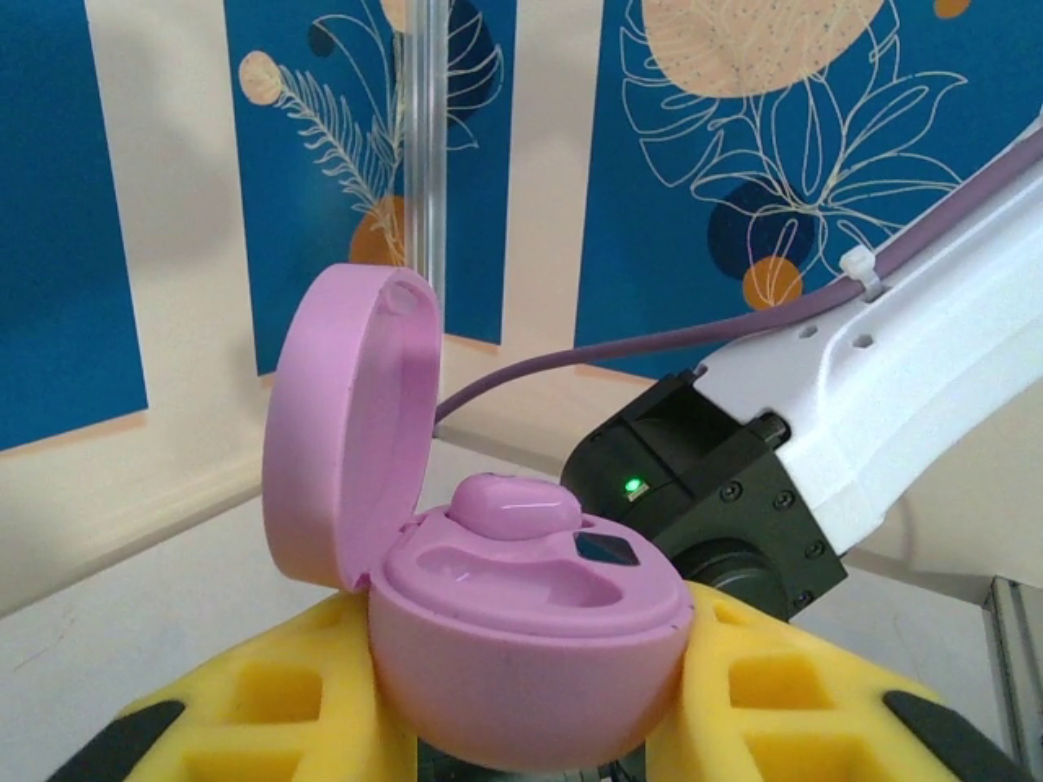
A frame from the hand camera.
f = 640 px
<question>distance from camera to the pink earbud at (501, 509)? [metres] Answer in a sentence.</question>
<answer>The pink earbud at (501, 509) sits 0.088 m from the camera.</answer>
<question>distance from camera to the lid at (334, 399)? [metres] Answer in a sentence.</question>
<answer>The lid at (334, 399) sits 0.074 m from the camera.</answer>
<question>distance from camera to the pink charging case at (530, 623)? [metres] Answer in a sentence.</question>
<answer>The pink charging case at (530, 623) sits 0.066 m from the camera.</answer>
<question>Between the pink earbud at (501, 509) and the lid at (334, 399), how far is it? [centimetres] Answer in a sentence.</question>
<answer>The segment joining the lid at (334, 399) and the pink earbud at (501, 509) has a length of 2.8 cm.</answer>
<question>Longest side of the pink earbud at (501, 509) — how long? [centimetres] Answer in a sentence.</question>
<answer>At its longest, the pink earbud at (501, 509) measures roughly 1.9 cm.</answer>
